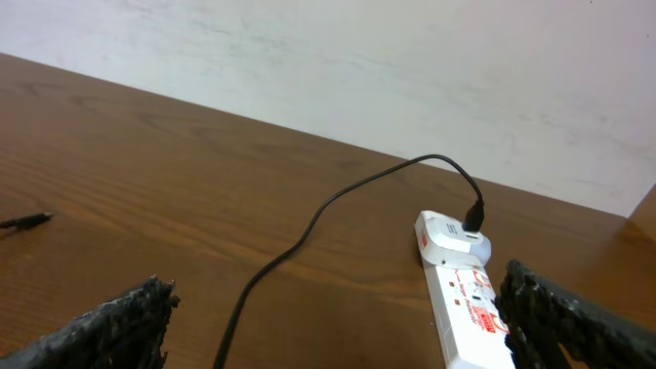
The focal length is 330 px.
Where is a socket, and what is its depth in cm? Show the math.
Location: (466, 298)
Endpoints: (430, 297), (490, 285)
Apparent size = √((490 - 430)² + (297 - 285)²) = 61 px
Physical size ≈ 6.0 cm
Distance from the camera = focal length · physical size / apparent size = 330 · 6.0 / 61 = 32.5 cm
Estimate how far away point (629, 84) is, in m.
0.520
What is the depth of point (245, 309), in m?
0.275
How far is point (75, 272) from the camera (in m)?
0.270
